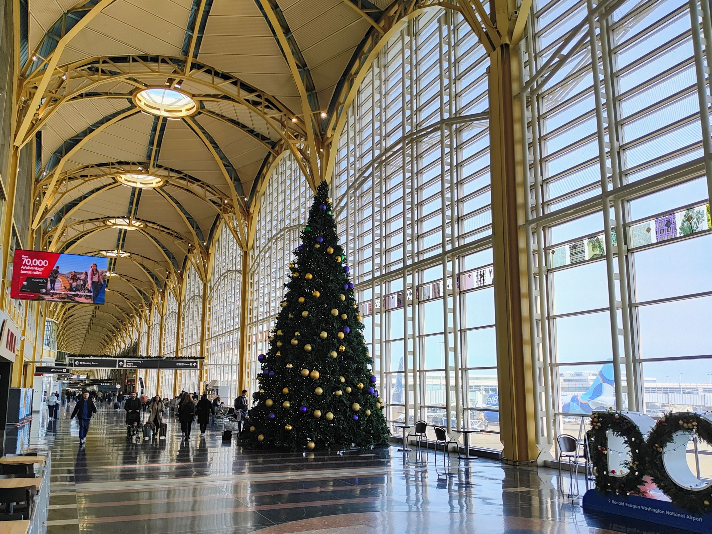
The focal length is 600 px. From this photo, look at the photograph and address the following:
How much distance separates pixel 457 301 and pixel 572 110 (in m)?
6.17

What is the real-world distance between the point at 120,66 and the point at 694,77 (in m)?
22.7

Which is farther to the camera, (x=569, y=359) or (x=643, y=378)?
(x=569, y=359)

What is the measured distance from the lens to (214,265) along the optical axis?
157 feet

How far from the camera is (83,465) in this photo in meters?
13.9

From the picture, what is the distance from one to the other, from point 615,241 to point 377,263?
37.3 ft

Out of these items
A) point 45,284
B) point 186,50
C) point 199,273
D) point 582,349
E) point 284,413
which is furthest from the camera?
point 199,273

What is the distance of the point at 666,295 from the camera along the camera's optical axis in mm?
11046

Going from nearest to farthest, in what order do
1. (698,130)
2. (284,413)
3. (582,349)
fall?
1. (698,130)
2. (582,349)
3. (284,413)

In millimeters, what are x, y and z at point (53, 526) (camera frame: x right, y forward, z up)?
(-3718, 7412, -3189)

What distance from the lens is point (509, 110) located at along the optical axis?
48.8 feet

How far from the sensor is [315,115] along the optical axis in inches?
1069

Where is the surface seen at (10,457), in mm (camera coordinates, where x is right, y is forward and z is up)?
(-4959, 8648, -2734)

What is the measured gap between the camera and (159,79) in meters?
27.8

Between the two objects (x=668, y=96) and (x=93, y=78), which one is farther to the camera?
(x=93, y=78)

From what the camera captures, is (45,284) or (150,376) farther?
(150,376)

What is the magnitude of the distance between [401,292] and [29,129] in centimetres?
1660

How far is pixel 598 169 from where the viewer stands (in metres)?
13.2

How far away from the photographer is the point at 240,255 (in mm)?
41262

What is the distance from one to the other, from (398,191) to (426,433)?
836 centimetres

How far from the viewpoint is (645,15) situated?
1208 centimetres

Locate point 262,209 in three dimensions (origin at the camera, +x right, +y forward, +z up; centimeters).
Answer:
(-580, 3726, 355)

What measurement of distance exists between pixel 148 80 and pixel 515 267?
20.9m
